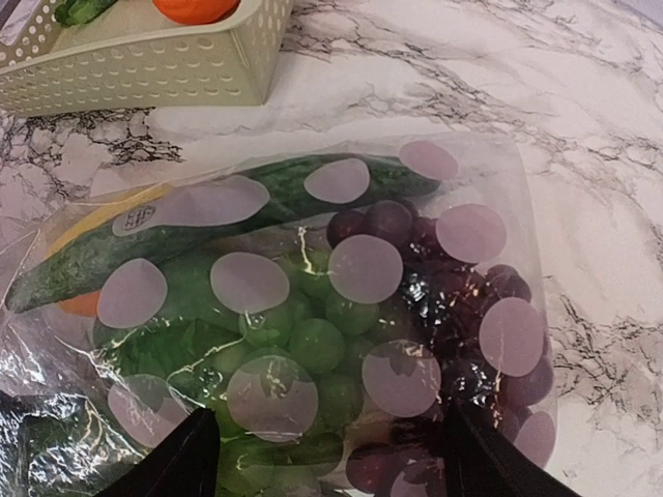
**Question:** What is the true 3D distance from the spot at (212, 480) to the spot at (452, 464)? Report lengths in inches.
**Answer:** Around 2.7 in, point to point.

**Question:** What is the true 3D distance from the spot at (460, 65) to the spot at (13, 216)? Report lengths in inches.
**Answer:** Around 14.9 in, point to point.

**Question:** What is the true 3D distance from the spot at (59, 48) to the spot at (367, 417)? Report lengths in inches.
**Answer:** Around 16.6 in, point to point.

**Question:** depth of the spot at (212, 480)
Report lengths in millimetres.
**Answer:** It's 83 mm away.

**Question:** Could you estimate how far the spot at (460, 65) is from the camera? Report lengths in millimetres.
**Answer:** Maybe 217 mm.

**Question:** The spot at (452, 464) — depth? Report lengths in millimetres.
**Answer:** That's 83 mm.

